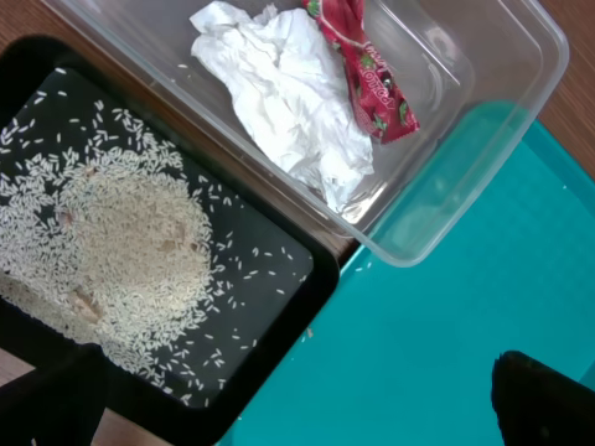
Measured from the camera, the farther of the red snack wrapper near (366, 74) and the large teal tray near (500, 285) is the large teal tray.
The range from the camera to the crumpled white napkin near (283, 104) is 294 millimetres.
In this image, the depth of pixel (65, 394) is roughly 79 millimetres.
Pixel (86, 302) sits 310 millimetres from the camera.
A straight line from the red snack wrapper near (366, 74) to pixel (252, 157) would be 101 millimetres long.
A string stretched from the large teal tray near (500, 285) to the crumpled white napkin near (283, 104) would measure 265 millimetres.
